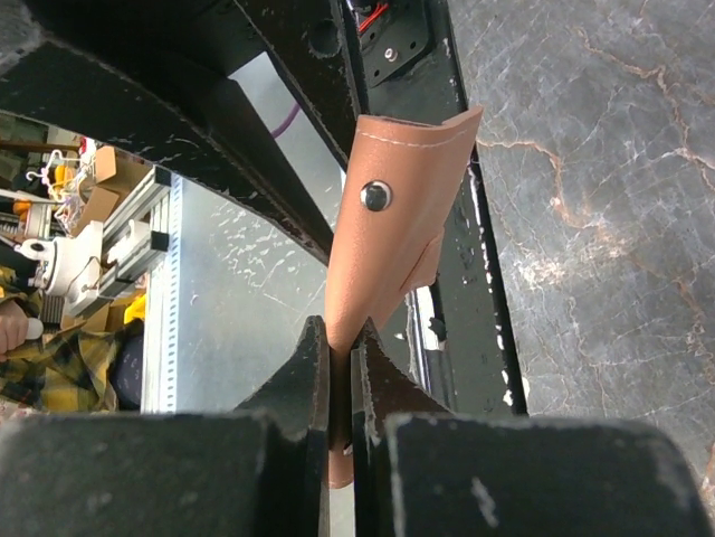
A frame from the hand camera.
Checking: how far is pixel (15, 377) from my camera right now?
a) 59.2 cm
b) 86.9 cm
b
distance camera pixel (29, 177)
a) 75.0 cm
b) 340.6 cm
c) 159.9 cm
b
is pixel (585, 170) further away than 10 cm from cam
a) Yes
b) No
a
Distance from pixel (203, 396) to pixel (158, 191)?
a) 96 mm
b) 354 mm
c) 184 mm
b
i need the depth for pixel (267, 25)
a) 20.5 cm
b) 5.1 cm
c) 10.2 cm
c
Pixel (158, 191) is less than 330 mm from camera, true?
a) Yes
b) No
b
